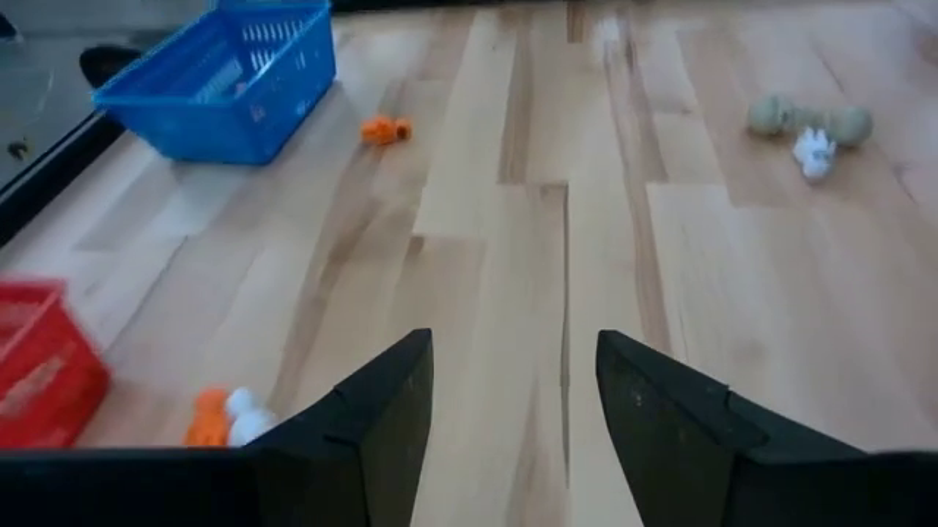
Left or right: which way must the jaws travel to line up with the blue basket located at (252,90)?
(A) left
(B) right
(A)

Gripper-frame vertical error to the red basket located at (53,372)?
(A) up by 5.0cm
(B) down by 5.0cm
(B)

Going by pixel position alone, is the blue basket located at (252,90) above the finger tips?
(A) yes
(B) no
(A)

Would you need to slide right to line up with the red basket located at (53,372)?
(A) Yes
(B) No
(B)

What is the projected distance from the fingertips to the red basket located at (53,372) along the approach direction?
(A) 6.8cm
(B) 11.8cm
(A)

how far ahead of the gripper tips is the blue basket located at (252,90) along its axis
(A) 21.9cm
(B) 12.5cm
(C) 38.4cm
(A)

